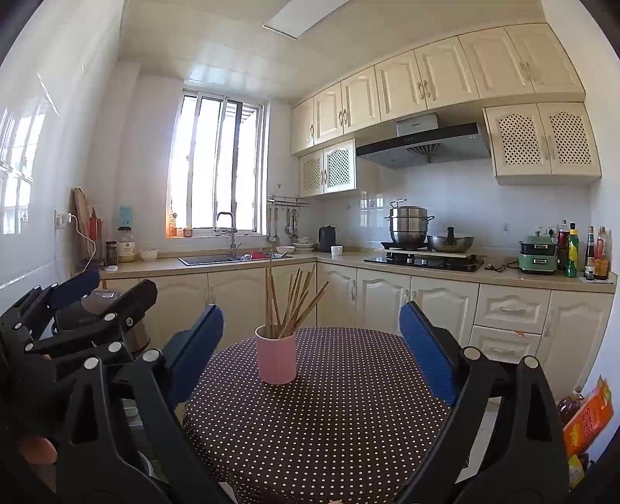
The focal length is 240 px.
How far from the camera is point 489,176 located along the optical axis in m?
1.312

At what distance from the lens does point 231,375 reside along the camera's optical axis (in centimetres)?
43.8

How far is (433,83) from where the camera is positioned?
116.4 centimetres

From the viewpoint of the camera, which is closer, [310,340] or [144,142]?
[310,340]

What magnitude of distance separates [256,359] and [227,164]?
6.731 ft

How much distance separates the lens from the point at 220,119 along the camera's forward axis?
2.035 metres

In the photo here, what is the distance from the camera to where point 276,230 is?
7.836 ft

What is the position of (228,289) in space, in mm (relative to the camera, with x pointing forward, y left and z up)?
(1426, 531, -310)

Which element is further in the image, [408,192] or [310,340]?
[408,192]

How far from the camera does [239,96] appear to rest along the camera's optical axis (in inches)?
82.47

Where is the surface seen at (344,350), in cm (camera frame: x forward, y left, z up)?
(57.4, -8.4, -28.7)

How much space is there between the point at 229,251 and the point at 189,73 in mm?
1695

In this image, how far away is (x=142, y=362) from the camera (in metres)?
0.062

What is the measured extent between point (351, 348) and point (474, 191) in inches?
59.00

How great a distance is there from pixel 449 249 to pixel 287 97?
216.9 centimetres

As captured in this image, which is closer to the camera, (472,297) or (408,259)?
(472,297)

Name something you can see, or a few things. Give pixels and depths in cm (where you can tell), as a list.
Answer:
- table (329, 419): 31.6 cm
- bottle (569, 407)

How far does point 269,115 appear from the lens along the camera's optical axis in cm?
228.3
